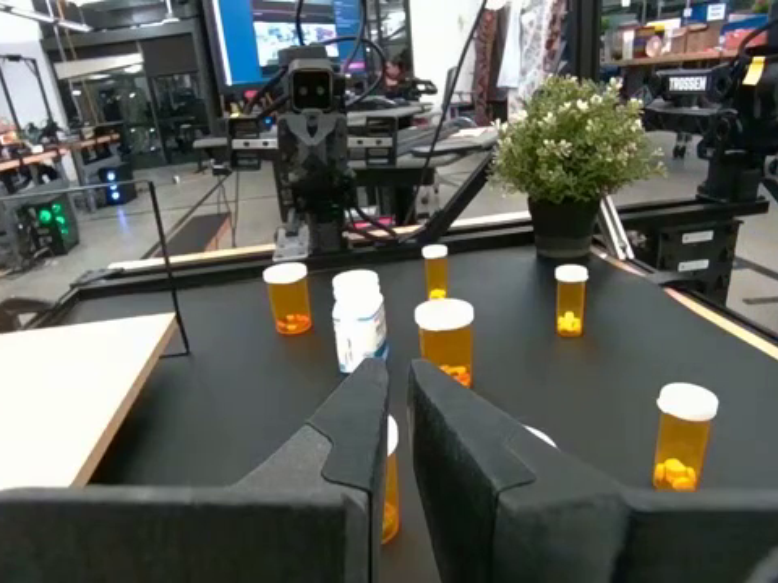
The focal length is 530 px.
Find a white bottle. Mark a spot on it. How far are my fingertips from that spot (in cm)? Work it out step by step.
Where the fingertips would meet: pixel (393, 388), depth ~ 11.0 cm
White bottle: pixel (360, 318), depth ~ 44.4 cm
Forward = object depth - fingertip depth = 44.4 - 11.0 = 33.4 cm
Right of the fingertips ~ 0.3 cm
Down from the fingertips ~ -0.1 cm
Distance = sqrt(forward**2 + right**2 + down**2) = sqrt(33.4**2 + 0.3**2 + (-0.1)**2) = 33.4 cm
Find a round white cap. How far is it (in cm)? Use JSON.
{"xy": [688, 402], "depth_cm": 27.7}
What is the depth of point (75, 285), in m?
0.75
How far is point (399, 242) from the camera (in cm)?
75.7
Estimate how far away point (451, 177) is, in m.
1.25
